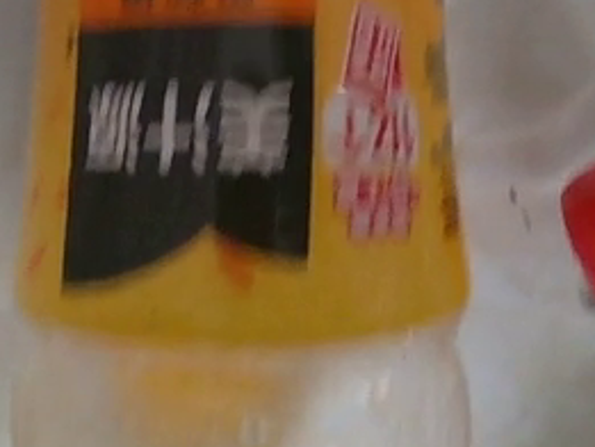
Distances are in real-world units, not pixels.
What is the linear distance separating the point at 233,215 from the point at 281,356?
0.016m

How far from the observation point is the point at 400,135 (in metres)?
0.105

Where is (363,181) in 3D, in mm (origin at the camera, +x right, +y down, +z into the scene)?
(7, -5, 101)

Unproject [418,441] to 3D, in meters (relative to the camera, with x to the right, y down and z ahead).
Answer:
(0.014, 0.026, 0.110)

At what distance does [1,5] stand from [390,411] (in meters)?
0.092

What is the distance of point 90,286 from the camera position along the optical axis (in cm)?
10.1

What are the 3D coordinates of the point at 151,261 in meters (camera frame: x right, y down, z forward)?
(-0.016, 0.004, 0.099)

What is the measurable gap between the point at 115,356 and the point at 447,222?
4.3 cm

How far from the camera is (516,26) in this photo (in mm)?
168

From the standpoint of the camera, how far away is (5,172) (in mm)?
149

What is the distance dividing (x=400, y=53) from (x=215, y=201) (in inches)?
1.10

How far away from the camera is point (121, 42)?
0.327ft

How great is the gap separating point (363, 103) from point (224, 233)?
21 millimetres

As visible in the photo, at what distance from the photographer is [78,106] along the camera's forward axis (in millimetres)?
103

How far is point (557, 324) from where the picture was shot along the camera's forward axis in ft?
0.585

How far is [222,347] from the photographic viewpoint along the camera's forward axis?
0.098m

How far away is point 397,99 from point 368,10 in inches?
0.43

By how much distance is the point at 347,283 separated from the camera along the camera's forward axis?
0.328 ft
